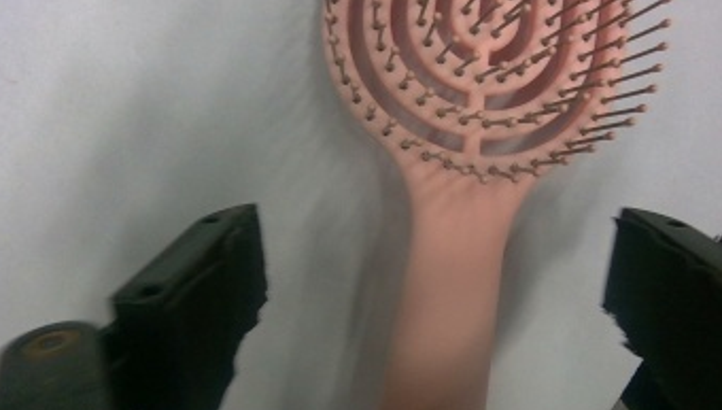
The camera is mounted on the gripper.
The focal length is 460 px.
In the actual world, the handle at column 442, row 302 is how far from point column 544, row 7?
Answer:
6.9 centimetres.
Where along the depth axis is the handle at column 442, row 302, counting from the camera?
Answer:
9.8 centimetres.
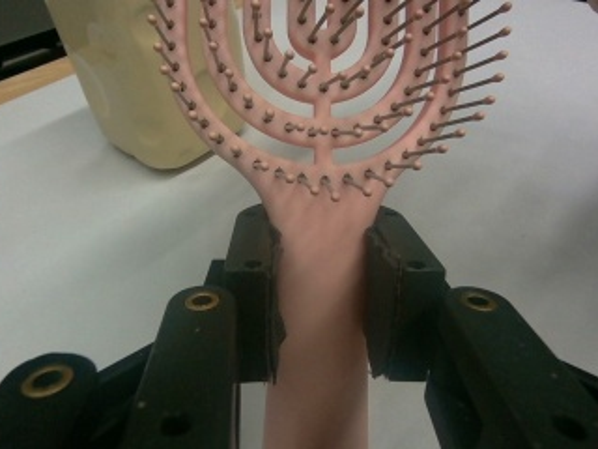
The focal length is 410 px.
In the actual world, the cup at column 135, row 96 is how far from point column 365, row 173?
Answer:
16.3 centimetres.
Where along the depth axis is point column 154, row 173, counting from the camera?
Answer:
25.2 centimetres.
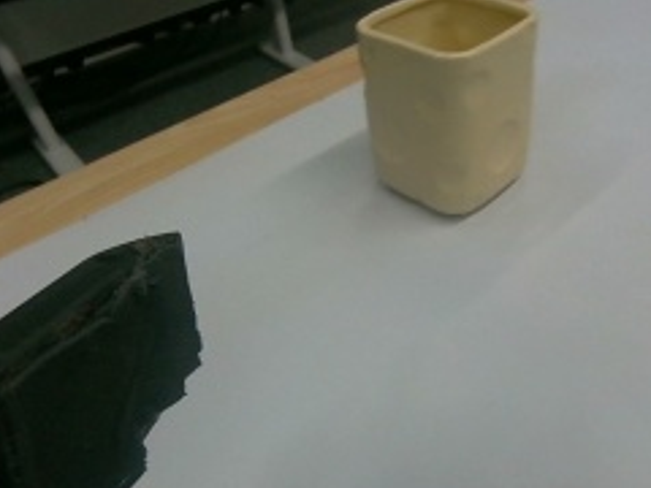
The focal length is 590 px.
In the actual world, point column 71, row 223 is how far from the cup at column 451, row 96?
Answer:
28.6 centimetres.
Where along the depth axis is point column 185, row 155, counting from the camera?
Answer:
48.0 centimetres.
